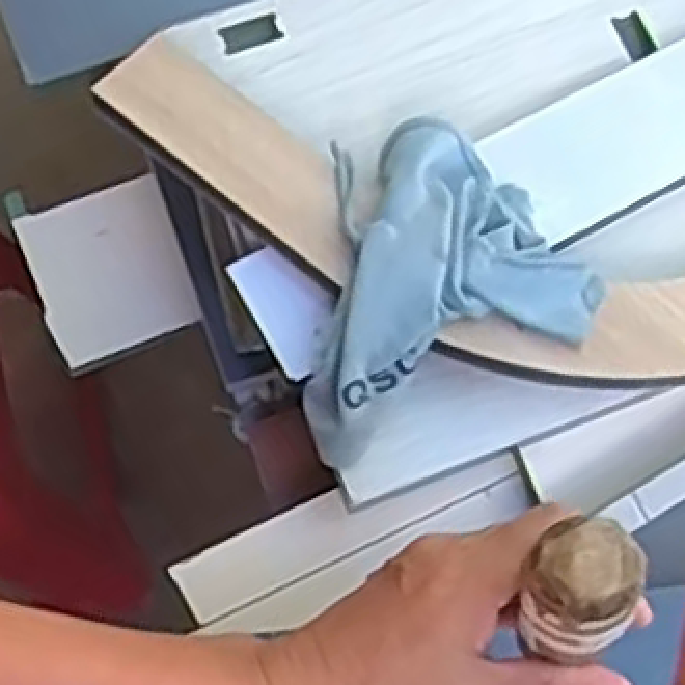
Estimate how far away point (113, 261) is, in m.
0.68
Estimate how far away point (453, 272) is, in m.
0.57
